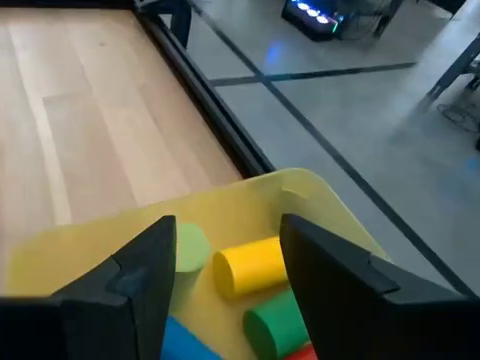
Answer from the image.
aim check on the yellow bin at column 76, row 250, tolerance 5 cm
A. Yes
B. No
B

How much further along its pointing direction must the tool tip go to reach the level of the yellow block at column 248, row 268?
A. 4.2 cm
B. 7.9 cm
B

gripper axis vs the yellow block at column 248, row 268: inside 4 cm?
A. Yes
B. No
B

With 8 cm more along my pointing direction, would I still be short of the yellow bin at column 76, row 250?
A. Yes
B. No
B

